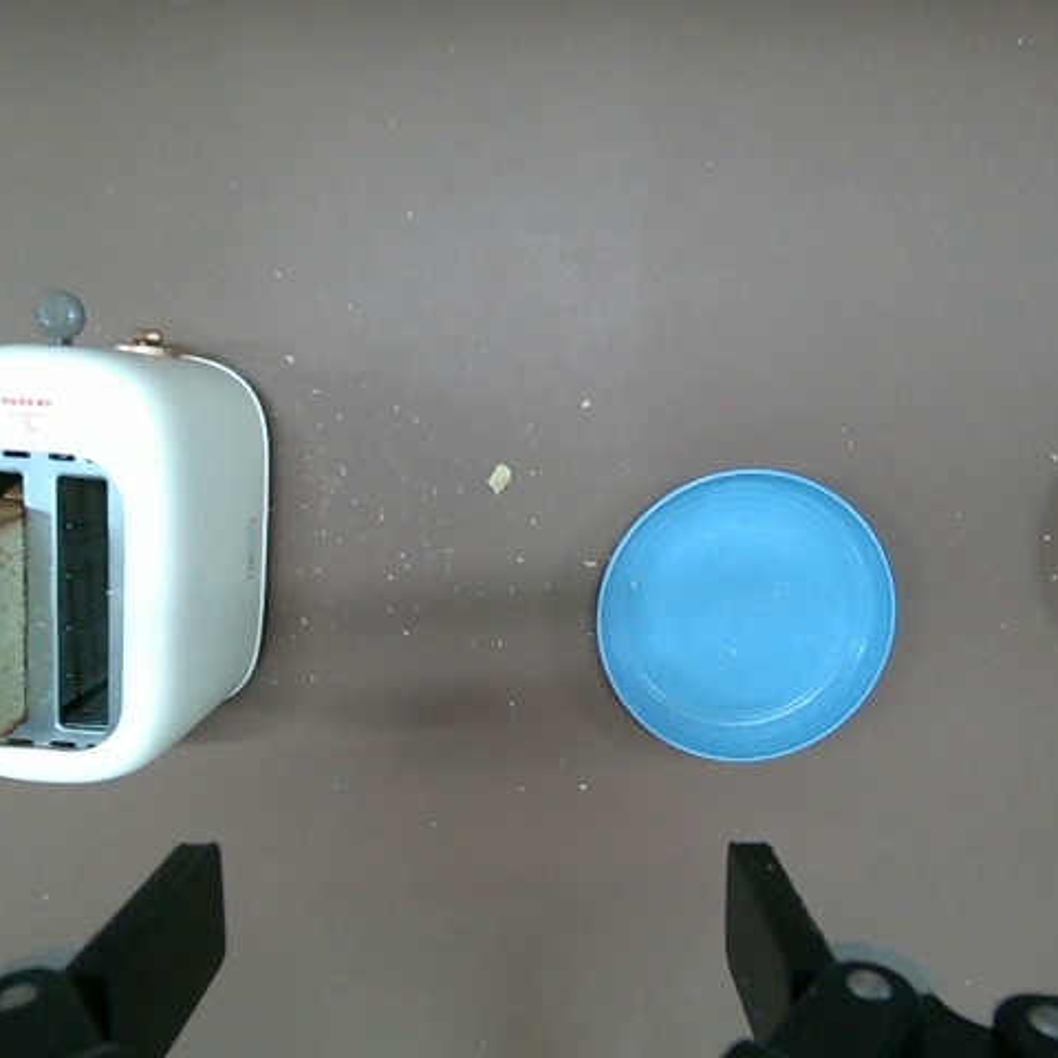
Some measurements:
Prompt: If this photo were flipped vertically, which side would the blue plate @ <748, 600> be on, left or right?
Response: right

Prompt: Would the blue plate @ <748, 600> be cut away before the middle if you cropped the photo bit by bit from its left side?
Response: no

